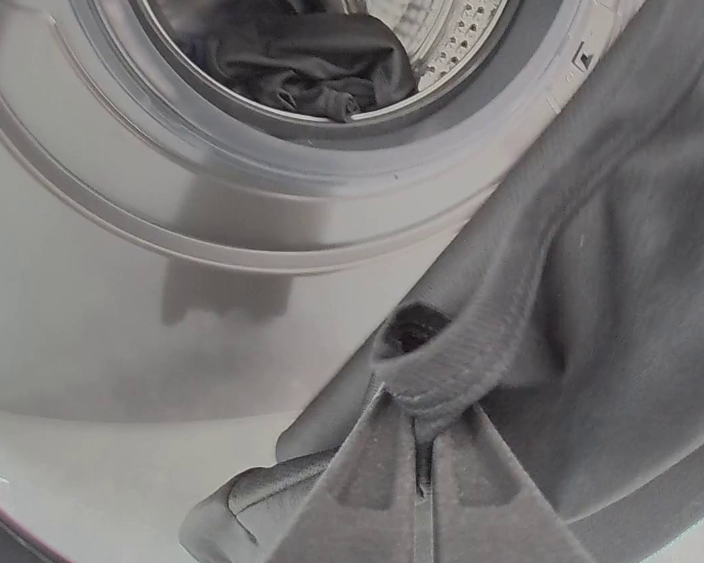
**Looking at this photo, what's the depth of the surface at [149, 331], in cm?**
25cm.

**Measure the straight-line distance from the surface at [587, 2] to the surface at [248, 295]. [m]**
About 0.34m.

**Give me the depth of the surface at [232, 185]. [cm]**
Somewhere near 20cm.

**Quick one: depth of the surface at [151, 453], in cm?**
32cm.

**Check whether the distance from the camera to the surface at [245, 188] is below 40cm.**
Yes.

